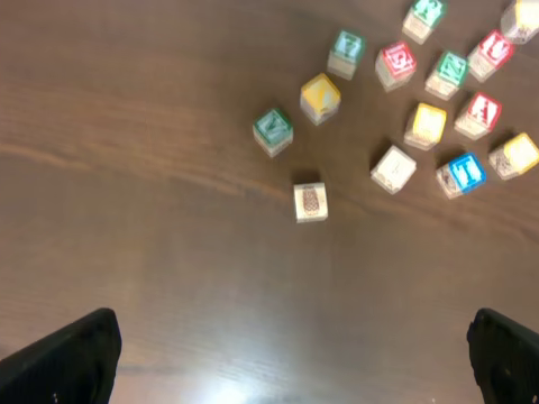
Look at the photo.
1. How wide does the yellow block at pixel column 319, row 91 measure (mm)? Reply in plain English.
The estimated width of the yellow block at pixel column 319, row 91 is 32 mm.
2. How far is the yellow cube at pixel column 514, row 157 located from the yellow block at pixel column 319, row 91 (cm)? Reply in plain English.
Taking depth into account, the yellow cube at pixel column 514, row 157 and the yellow block at pixel column 319, row 91 are 21.0 cm apart.
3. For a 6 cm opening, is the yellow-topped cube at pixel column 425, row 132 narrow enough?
yes
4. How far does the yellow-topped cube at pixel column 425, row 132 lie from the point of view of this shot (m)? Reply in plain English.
In this image, the depth of the yellow-topped cube at pixel column 425, row 132 is roughly 0.370 m.
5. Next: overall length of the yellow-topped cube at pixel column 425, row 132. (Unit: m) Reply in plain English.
Judging from the image, the yellow-topped cube at pixel column 425, row 132 is about 0.043 m long.
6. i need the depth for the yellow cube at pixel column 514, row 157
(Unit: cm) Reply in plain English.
The range from the camera to the yellow cube at pixel column 514, row 157 is 36.9 cm.
